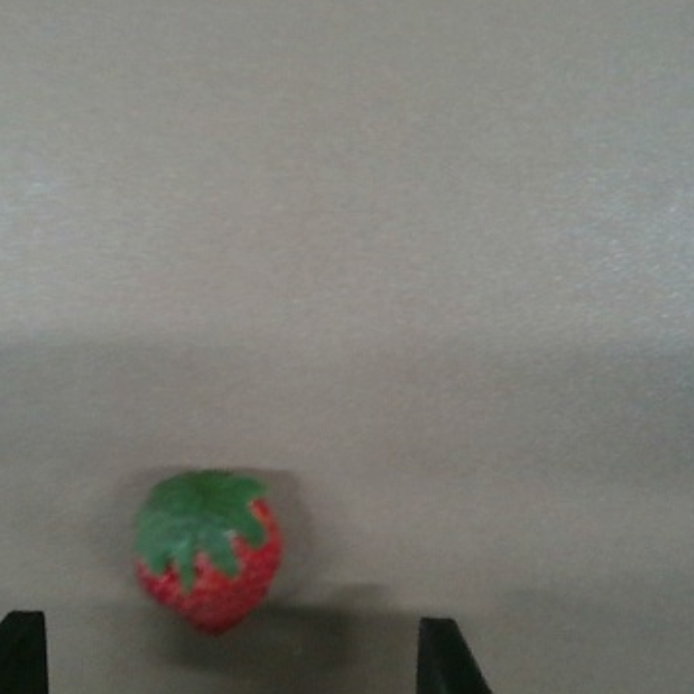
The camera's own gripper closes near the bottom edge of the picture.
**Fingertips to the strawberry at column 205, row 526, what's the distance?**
About 0.035 metres straight-line.

